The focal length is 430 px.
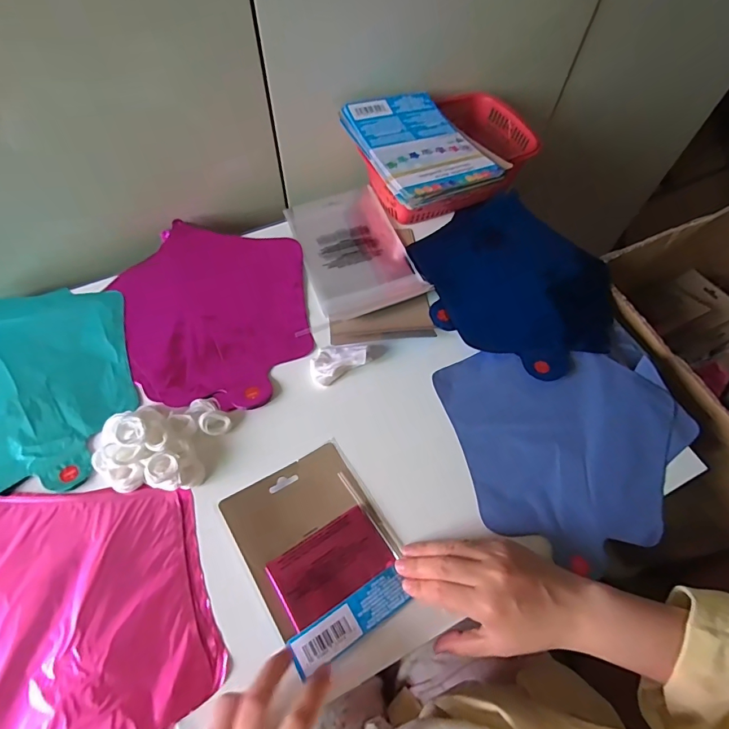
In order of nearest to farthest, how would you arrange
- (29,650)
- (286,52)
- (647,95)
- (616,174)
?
(29,650) < (286,52) < (647,95) < (616,174)

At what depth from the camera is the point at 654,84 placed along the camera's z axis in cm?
94.1

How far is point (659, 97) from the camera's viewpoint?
95.7 cm

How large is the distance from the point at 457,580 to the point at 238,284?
1.276ft

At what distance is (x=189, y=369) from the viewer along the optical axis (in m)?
0.449

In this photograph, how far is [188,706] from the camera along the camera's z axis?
0.315 metres

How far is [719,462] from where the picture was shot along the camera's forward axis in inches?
19.42

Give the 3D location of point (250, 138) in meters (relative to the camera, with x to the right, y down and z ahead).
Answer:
(-0.188, -0.373, 0.702)

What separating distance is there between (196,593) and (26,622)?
0.131m

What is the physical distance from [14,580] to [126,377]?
193 millimetres

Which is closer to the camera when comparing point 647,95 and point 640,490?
point 640,490

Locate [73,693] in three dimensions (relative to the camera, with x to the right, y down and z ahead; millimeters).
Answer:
(-215, 242, 314)

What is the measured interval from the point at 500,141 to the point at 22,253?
0.666 meters

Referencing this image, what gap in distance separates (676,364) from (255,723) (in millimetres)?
543

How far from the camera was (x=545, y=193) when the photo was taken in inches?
49.75

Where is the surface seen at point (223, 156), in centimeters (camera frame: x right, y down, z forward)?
(-23.3, -34.3, 70.2)

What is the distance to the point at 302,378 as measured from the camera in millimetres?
445

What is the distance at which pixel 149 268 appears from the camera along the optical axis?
52.0cm

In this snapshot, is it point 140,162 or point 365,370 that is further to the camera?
point 140,162

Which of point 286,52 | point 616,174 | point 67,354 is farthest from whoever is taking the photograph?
point 616,174

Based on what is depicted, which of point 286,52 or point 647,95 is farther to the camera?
point 647,95

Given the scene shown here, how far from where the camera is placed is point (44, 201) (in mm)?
580

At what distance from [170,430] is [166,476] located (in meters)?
0.043
